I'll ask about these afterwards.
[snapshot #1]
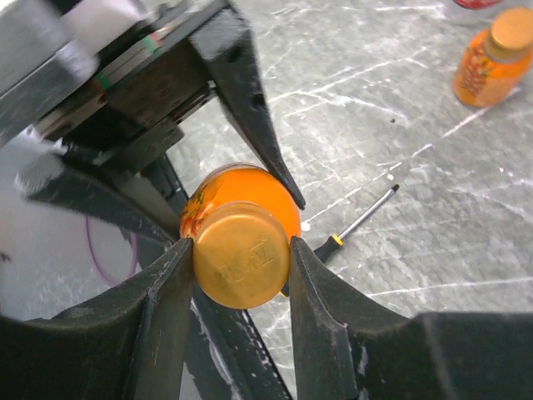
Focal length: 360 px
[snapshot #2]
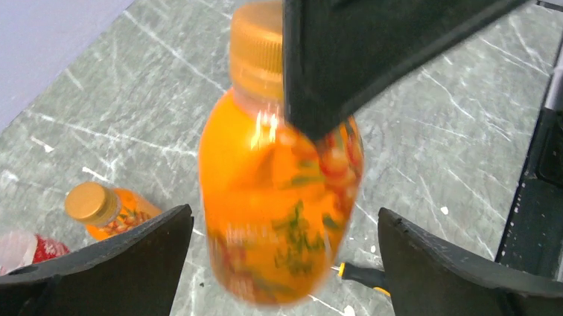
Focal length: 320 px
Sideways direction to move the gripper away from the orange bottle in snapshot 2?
right
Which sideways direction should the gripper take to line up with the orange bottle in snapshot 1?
right
